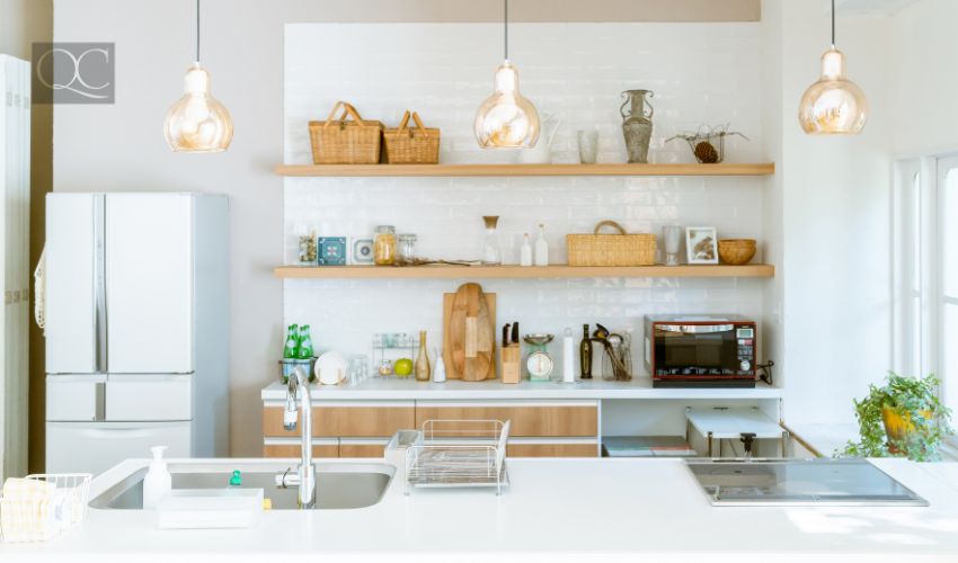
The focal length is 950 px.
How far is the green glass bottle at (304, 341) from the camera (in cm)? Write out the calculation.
Edge pixels: (302, 325), (306, 358)
True span ≈ 18.7 cm
Span in pixels = √((306 − 302)² + (358 − 325)²) = 33 px
Distance from the camera = focal length × true span / span in pixels = 950 × 18.7 / 33 = 538.3 cm
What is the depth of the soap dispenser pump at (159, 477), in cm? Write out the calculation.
Edge pixels: (155, 446), (155, 507)
True span ≈ 18.0 cm
Span in pixels = 507 − 446 = 61 px
Distance from the camera = focal length × true span / span in pixels = 950 × 18.0 / 61 = 280.3 cm
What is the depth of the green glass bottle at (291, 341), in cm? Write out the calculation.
Edge pixels: (291, 324), (290, 358)
True span ≈ 18.9 cm
Span in pixels = √((291 − 290)² + (358 − 324)²) = 34 px
Distance from the camera = focal length × true span / span in pixels = 950 × 18.9 / 34 = 528.1 cm
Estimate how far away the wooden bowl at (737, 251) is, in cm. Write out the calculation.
Edge pixels: (717, 251), (756, 251)
True span ≈ 20.9 cm
Span in pixels = 756 − 717 = 39 px
Distance from the camera = focal length × true span / span in pixels = 950 × 20.9 / 39 = 509.1 cm
